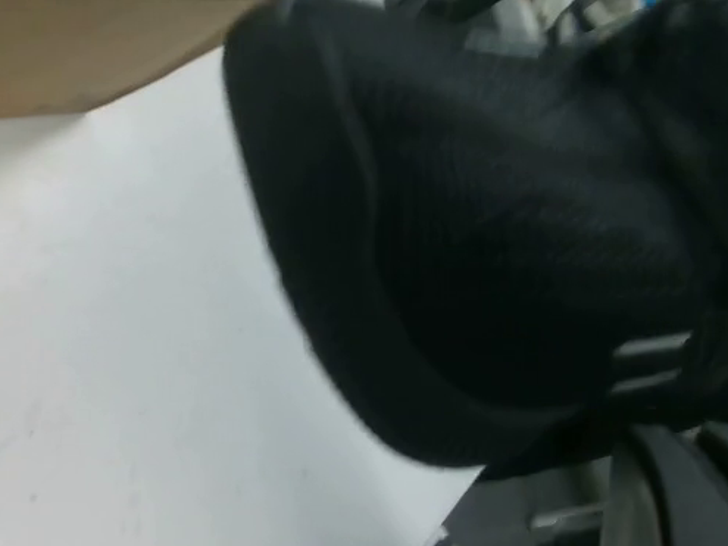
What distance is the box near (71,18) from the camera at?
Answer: 11.4 inches
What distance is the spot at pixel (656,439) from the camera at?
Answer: 4.2 inches
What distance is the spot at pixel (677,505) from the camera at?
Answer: 3.4 inches
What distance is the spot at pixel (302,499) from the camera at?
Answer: 19.3 inches
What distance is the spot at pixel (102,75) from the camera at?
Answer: 14.7 inches
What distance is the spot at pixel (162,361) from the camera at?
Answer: 16.9 inches
